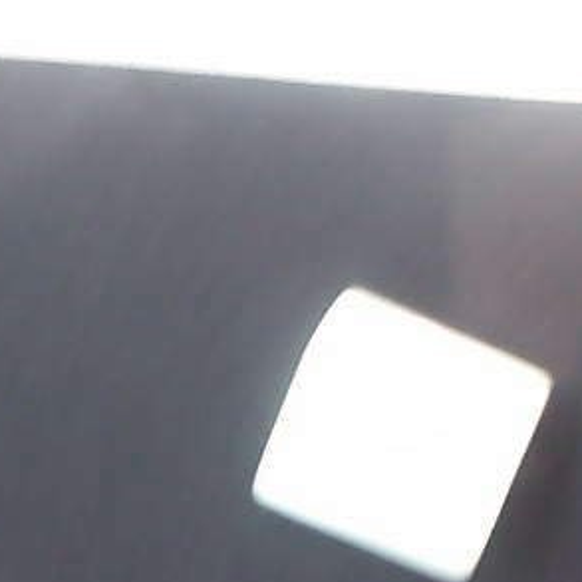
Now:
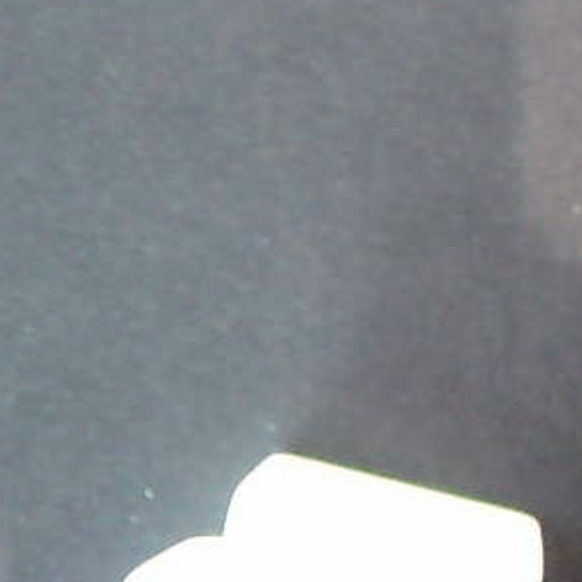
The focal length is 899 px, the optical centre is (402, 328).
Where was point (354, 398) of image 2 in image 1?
out of view
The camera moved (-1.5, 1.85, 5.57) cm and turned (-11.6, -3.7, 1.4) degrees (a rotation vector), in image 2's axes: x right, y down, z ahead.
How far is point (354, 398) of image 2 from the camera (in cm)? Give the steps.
Same point in image 1: out of view, so can't triangulate
Depth by eye ≈ 14.5 cm
